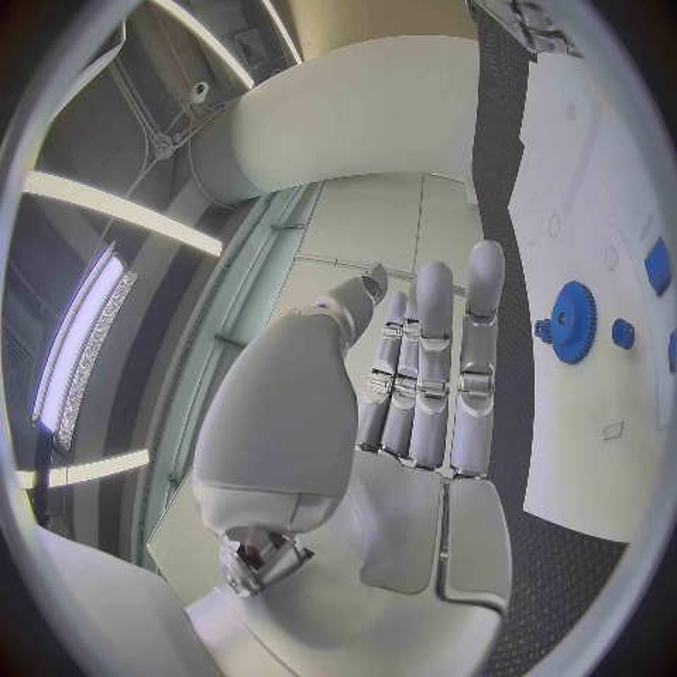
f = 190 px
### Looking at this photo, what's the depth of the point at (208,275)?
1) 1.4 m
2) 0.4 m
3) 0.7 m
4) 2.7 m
1

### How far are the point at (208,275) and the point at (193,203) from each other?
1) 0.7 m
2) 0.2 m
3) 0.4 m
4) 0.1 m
1

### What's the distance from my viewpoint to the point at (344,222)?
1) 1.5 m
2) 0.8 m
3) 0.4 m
1

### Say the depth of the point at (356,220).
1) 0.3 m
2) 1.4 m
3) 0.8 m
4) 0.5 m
2

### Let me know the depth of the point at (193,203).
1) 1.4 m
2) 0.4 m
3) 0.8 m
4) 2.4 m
1

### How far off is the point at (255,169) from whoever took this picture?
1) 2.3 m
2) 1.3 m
2

